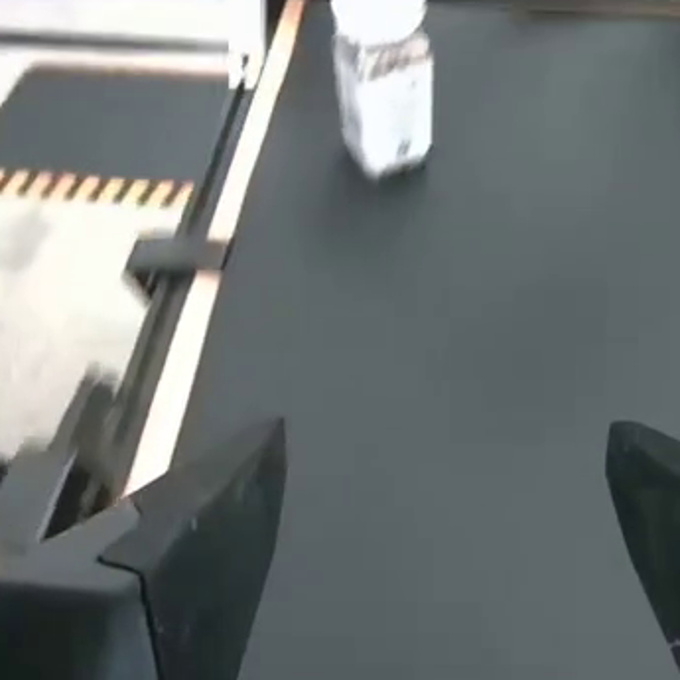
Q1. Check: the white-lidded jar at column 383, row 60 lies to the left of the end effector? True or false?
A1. True.

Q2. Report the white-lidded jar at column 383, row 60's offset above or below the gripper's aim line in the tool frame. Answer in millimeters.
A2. 70 up

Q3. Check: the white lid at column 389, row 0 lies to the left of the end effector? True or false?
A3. True.

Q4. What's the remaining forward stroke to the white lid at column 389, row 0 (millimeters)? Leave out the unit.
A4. 257

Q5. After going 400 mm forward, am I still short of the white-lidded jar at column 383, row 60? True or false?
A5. False.

